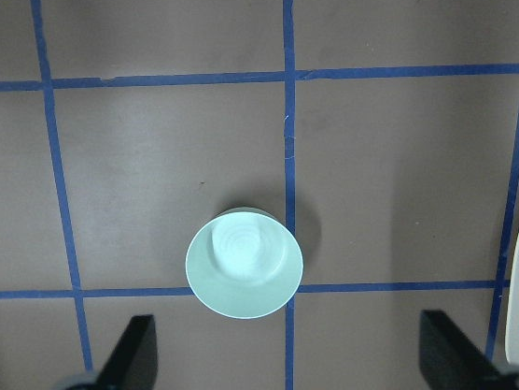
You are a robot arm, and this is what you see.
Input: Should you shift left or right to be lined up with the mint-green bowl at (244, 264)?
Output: left
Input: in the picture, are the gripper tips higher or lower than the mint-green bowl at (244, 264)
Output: lower
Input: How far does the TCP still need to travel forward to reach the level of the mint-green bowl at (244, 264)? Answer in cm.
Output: 31.7
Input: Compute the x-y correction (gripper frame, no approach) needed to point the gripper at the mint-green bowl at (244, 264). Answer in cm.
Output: 2.4 to the left, 8.2 down
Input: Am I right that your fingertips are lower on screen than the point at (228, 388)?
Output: no
